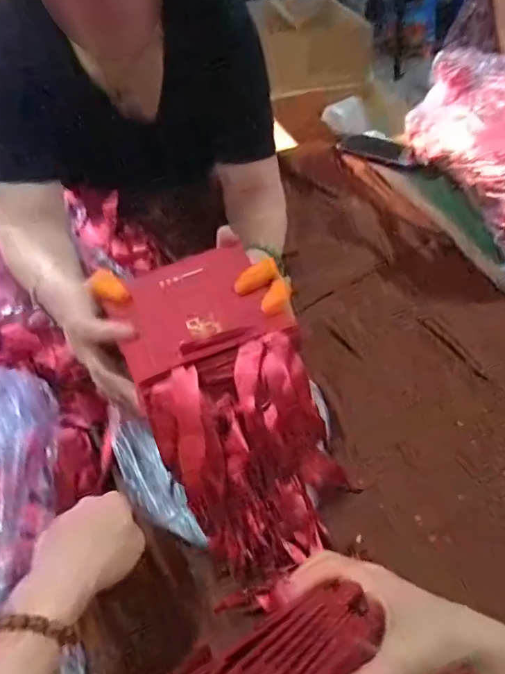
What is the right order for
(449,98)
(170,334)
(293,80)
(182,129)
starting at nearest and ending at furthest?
(170,334), (182,129), (449,98), (293,80)

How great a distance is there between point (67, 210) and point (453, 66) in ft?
2.223

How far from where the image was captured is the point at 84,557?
0.336 m

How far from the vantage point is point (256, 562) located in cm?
43.3

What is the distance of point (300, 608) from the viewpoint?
0.312m

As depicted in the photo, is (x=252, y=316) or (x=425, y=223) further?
(x=425, y=223)

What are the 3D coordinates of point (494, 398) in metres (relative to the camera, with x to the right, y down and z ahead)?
(0.280, 0.071, 0.546)

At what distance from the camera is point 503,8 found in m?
1.060

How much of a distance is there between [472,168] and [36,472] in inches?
28.33

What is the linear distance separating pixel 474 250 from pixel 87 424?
0.596 meters

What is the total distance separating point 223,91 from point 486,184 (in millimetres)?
403

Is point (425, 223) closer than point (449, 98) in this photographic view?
Yes

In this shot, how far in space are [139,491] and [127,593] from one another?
0.085 metres

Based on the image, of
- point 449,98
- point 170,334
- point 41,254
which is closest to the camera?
point 170,334

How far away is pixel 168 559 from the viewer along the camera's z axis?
0.456 m

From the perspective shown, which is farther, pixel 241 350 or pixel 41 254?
pixel 41 254

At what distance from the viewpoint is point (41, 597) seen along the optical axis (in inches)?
12.00

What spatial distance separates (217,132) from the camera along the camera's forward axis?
2.450 ft

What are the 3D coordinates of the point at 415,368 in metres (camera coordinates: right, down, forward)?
(0.201, 0.039, 0.589)

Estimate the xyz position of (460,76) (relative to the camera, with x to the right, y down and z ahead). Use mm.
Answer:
(345, -430, 791)

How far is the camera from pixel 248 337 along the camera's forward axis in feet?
1.304

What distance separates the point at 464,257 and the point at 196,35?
495mm

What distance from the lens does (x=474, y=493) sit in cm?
48.0
